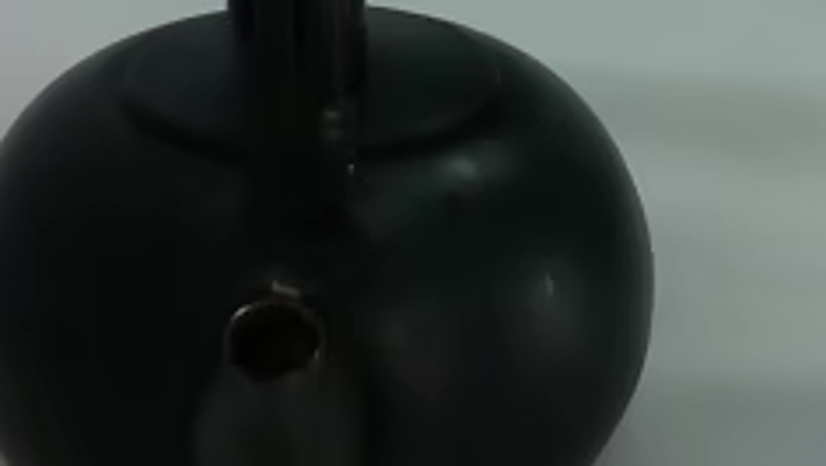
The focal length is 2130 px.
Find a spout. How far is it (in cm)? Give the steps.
Pixel: (278, 418)
Opposite edges: (197, 418), (358, 418)
Size in the image = 358 - 197 = 161 px
Physical size ~ 2.7 cm
Distance = focal length * physical size / size in the image = 2130 * 2.7 / 161 = 35.7 cm
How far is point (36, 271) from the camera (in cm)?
36.8
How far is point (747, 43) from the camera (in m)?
0.667
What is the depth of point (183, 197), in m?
0.359
